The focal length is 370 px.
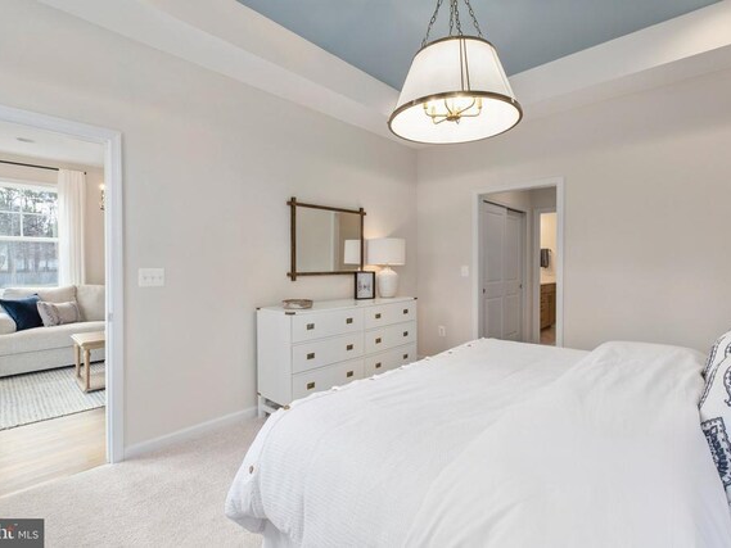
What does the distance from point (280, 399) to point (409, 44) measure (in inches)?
115

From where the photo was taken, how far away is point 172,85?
2.56 m

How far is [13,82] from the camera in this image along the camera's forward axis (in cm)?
200

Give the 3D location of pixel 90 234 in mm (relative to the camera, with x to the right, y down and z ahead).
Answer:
(-3962, -574, 5406)

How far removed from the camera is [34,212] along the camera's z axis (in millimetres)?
5071

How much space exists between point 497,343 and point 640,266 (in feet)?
5.67

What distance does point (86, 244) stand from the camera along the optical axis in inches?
212

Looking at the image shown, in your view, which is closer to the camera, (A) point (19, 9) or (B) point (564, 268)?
(A) point (19, 9)

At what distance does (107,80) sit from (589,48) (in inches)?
138

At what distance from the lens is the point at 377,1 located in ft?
8.14

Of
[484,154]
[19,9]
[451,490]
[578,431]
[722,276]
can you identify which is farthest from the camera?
[484,154]

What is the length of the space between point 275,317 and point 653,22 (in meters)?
3.48

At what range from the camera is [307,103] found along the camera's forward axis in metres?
3.32

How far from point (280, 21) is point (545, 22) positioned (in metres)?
1.90

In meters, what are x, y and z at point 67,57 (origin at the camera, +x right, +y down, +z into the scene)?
(-1.71, -1.25, 2.16)

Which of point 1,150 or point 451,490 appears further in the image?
point 1,150

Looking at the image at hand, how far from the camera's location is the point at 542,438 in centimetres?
99

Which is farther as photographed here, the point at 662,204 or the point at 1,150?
the point at 1,150

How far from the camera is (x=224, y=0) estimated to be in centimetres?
243

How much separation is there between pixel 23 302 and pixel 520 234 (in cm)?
643

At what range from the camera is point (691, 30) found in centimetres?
261

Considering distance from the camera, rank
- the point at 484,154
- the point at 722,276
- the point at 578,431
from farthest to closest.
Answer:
the point at 484,154
the point at 722,276
the point at 578,431

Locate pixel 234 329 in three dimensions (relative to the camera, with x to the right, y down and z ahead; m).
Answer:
(-1.02, 0.43, 2.92)
